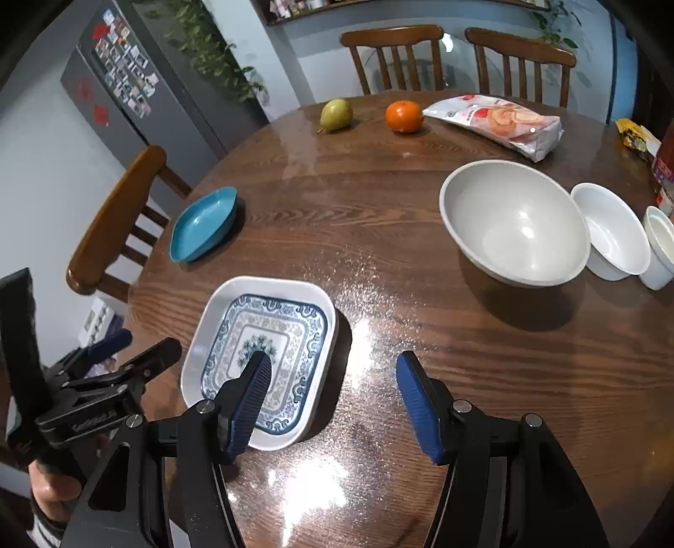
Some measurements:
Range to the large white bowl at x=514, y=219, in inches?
~8.4 in
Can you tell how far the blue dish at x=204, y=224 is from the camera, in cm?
~38.2 cm
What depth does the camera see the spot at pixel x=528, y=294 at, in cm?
~18.9 cm
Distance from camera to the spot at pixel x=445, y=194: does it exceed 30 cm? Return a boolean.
False
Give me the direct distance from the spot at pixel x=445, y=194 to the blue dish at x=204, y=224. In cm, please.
~36.1 cm
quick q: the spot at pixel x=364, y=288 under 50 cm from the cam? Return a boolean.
True
